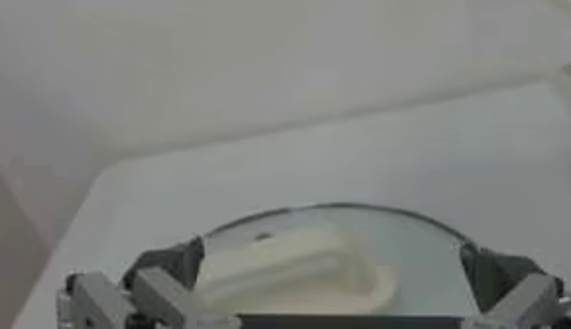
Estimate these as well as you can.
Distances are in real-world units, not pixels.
Pixel [249, 201] and pixel [499, 83] are 11.2 in apart.
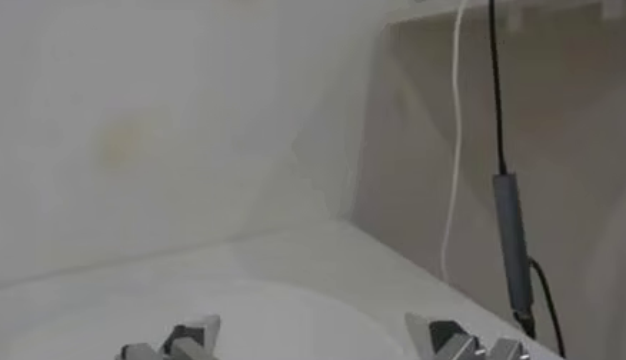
Pixel [496, 163] and pixel [205, 266] are 18.2 in apart.
